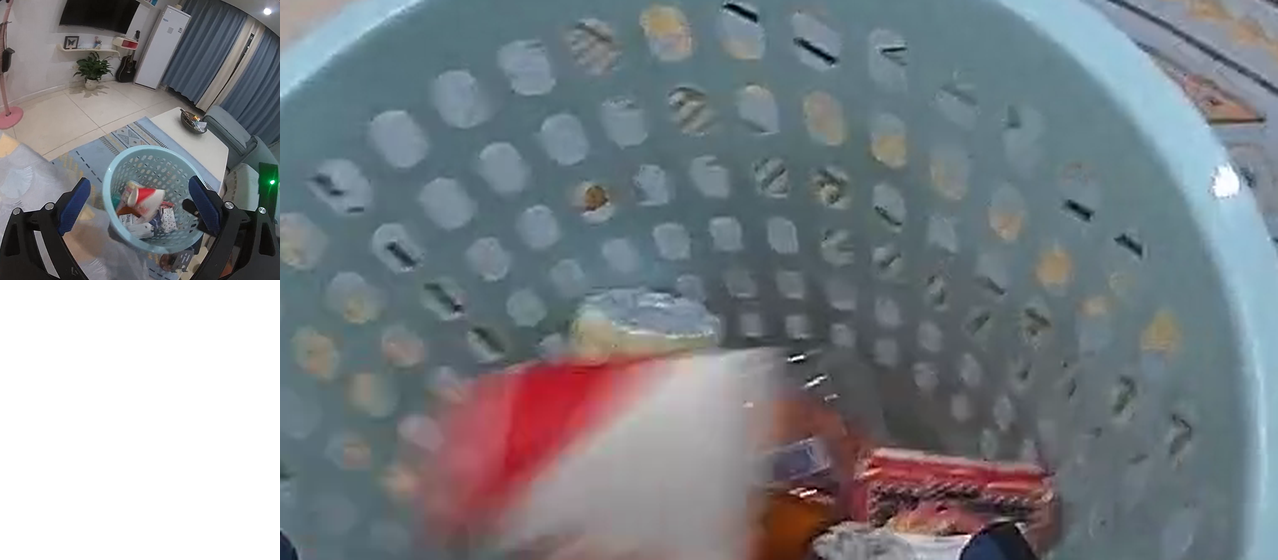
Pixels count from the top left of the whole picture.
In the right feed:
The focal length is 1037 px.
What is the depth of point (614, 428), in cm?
24.4
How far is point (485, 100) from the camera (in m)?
0.280
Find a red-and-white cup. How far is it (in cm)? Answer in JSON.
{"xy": [598, 493], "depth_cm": 24.6}
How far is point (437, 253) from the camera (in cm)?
30.7
